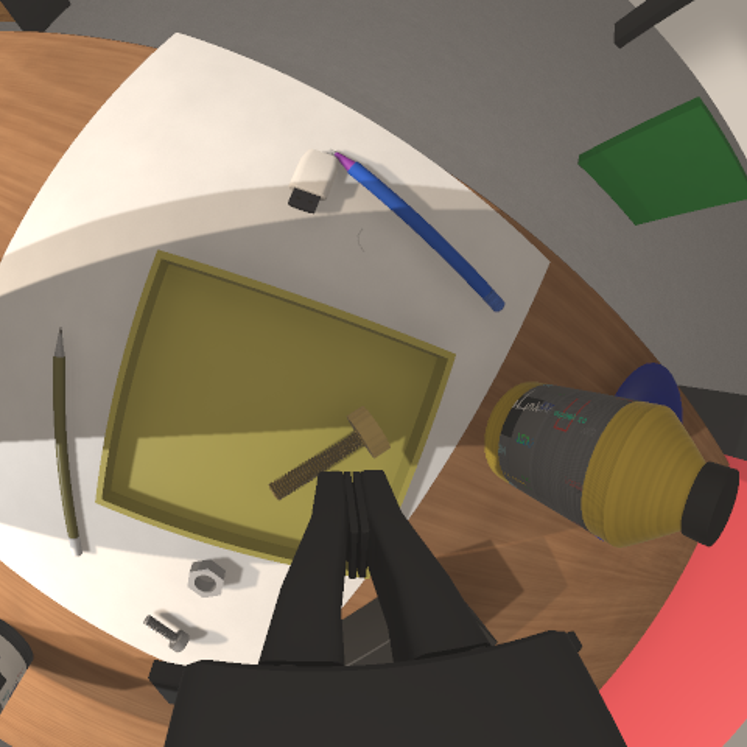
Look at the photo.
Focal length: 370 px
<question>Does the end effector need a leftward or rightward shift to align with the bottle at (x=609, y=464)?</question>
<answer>right</answer>
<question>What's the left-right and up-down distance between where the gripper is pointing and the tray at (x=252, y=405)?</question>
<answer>0.044 m to the left; 0.018 m up</answer>
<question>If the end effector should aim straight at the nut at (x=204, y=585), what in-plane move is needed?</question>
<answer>0.079 m to the left; 0.083 m down</answer>
